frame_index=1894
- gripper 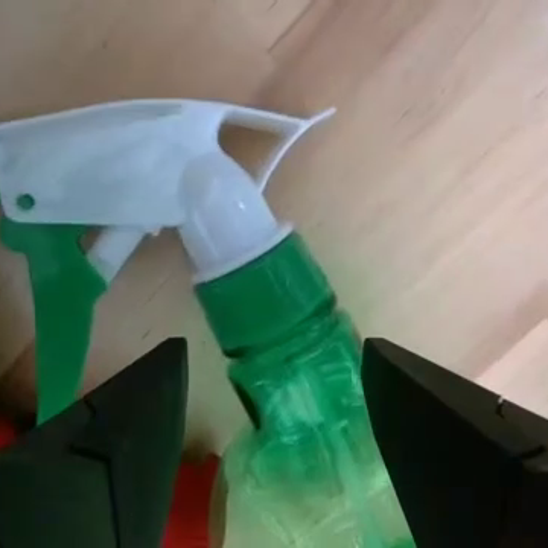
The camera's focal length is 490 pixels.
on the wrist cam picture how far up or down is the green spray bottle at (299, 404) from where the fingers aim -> 0.3 inches down
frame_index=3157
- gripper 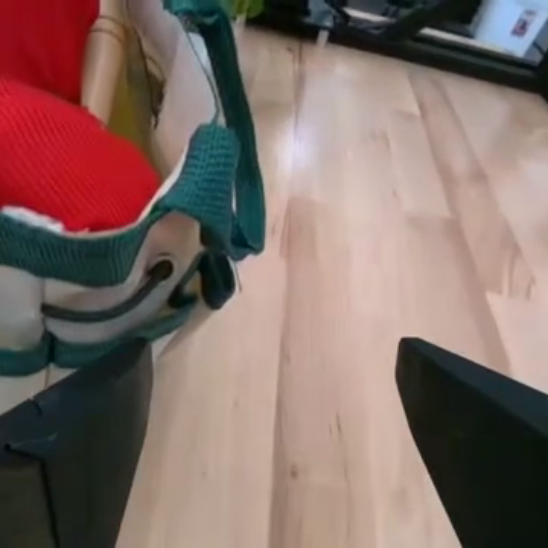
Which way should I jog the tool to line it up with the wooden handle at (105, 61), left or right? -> Left
